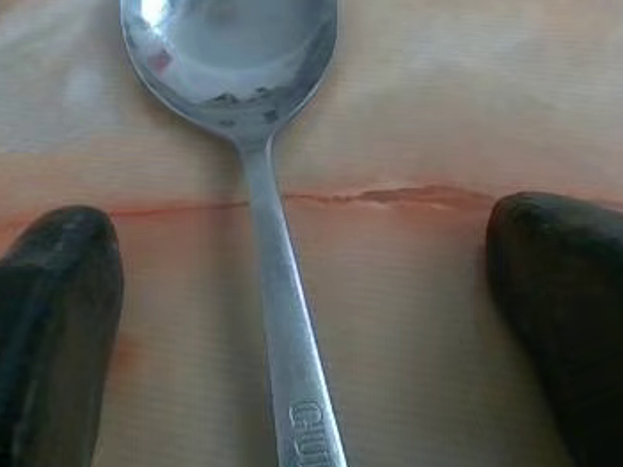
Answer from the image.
Query: Calculate the distance from the silver spoon seen at <251, 94> to the point at <167, 221>.
a) 1.5 cm b) 2.7 cm c) 0.8 cm
Result: b
Query: Let me check the distance from the point at <125, 315> to the point at <220, 137>.
a) 2.3 cm b) 3.5 cm
Result: b
Query: Judging from the image, how far is the point at <563, 324> from the point at <213, 356>?
a) 7.8 cm b) 22.8 cm c) 4.6 cm d) 13.3 cm
Result: c
Query: closer to camera: the point at <220, 137> or the point at <213, 356>?
a) the point at <213, 356> b) the point at <220, 137>
Result: a
Query: Camera distance of the silver spoon seen at <251, 94>?
a) 21.4 cm b) 12.3 cm
Result: b
Query: Which one's further back, the point at <0, 34> or the point at <460, 270>?
a) the point at <0, 34> b) the point at <460, 270>
Result: a
Query: For the point at <563, 324> and the point at <125, 315>, which is farther from the camera?
a) the point at <563, 324> b) the point at <125, 315>
Result: b
